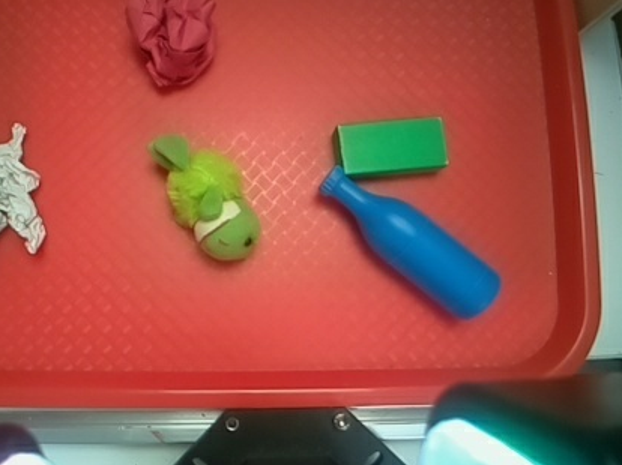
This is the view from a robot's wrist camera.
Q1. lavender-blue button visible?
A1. No

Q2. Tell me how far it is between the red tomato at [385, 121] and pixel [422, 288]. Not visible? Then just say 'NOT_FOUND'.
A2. NOT_FOUND

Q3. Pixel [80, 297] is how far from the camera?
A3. Pixel [80, 297] sits about 10.4 in away.

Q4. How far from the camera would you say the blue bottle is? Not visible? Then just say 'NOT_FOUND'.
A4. Roughly 10.6 in.

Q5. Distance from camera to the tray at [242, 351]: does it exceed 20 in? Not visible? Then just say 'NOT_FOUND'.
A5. No

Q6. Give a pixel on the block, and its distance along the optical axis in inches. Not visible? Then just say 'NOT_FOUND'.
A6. [392, 147], 11.2 in

